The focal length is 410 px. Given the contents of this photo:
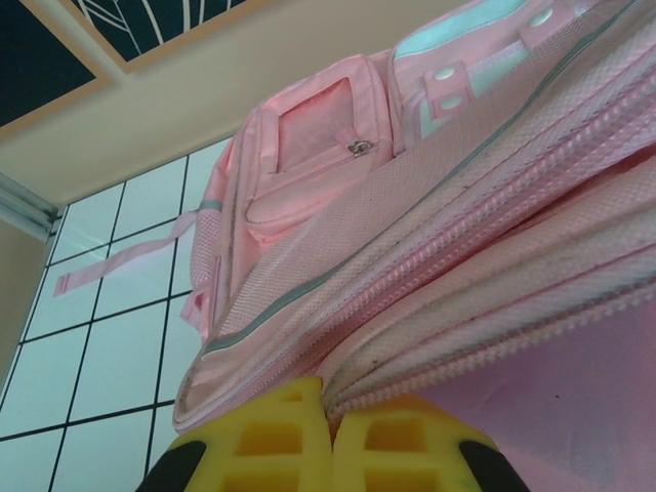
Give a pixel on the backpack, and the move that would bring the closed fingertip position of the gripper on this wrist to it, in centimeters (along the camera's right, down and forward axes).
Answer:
[492,205], offset (3.0, -4.2, -1.6)

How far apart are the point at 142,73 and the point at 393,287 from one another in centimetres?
46.4

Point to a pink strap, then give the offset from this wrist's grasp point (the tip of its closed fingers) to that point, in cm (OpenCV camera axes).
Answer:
(124,257), offset (-22.5, -2.4, 35.4)

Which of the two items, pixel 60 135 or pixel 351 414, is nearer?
pixel 351 414

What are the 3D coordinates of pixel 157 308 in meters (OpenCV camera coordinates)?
(-0.163, 0.057, 0.389)

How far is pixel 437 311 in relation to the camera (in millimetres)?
74

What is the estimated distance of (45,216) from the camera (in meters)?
0.58

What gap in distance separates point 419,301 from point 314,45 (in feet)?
1.39

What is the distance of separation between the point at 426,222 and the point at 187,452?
5.9cm

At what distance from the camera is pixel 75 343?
40.9 centimetres

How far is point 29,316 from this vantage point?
46.4cm

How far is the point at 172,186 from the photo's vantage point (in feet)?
1.58

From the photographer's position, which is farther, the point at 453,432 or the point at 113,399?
the point at 113,399

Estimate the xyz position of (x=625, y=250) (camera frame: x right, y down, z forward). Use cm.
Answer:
(4.6, 0.0, 6.2)

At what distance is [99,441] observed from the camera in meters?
0.34

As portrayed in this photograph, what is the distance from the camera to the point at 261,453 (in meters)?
0.07

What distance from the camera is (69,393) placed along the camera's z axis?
379mm

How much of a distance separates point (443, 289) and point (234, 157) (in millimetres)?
319
